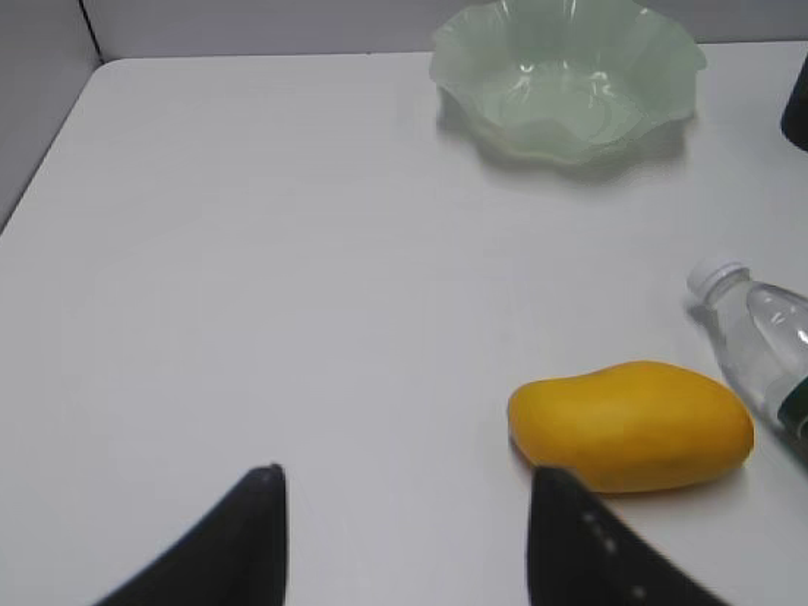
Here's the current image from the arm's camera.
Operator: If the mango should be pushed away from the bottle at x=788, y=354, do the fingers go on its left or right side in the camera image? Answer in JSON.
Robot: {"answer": "right"}
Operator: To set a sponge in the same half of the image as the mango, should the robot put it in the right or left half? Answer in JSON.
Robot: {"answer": "right"}
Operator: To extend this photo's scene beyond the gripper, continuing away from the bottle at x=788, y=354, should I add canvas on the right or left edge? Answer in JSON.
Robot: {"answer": "left"}
